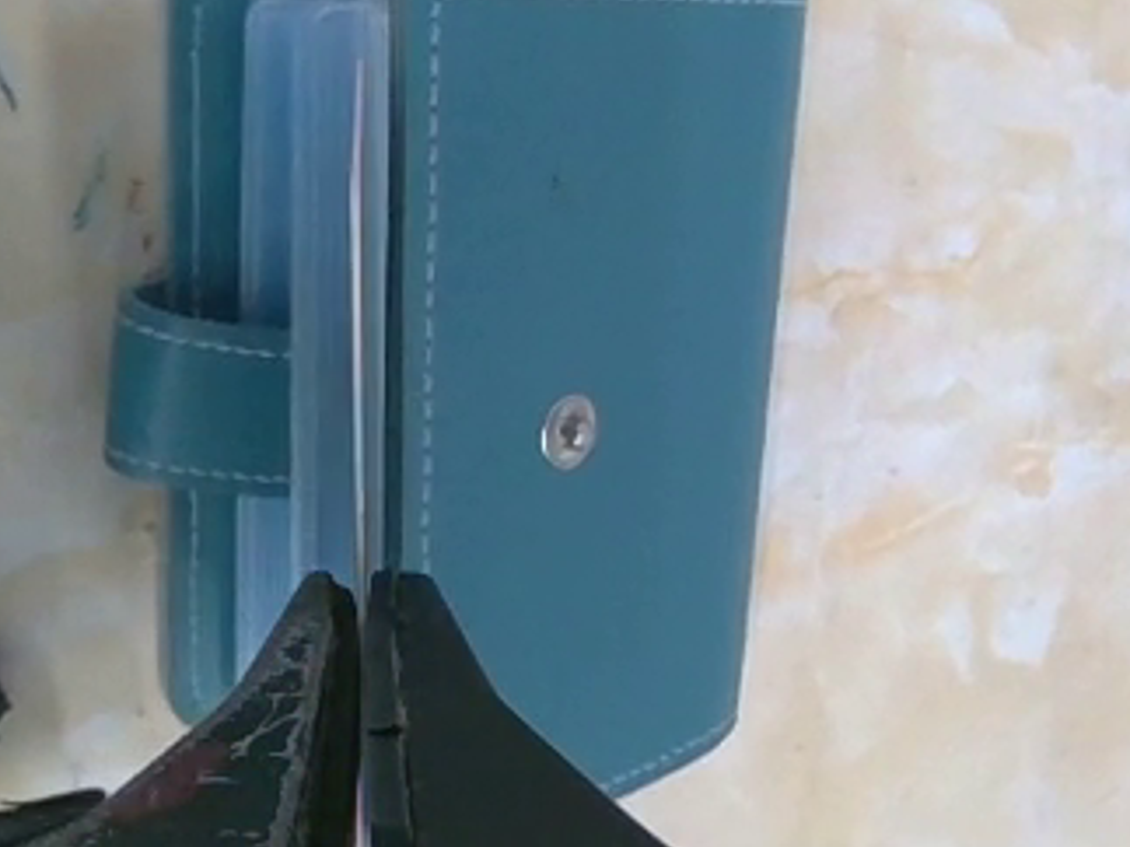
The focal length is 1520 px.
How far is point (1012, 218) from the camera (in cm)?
22.7
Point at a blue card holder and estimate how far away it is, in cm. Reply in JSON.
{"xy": [592, 82], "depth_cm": 17.3}
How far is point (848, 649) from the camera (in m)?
0.240
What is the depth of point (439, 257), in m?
0.167
